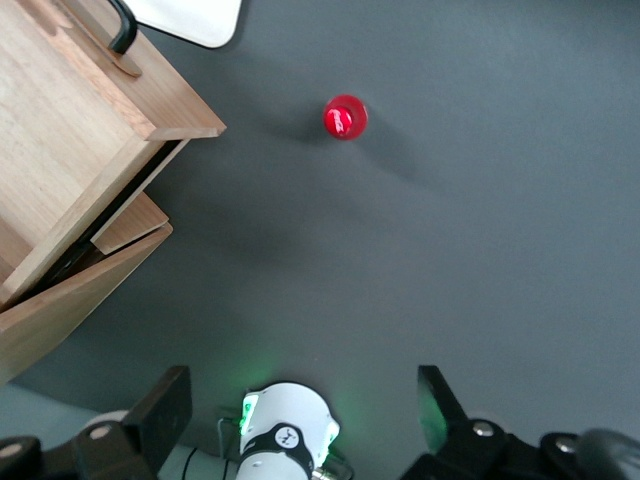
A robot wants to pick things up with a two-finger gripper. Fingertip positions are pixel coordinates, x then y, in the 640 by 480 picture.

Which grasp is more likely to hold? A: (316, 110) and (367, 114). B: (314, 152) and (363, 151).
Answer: A

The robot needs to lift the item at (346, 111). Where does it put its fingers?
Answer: [[328, 95], [358, 144]]

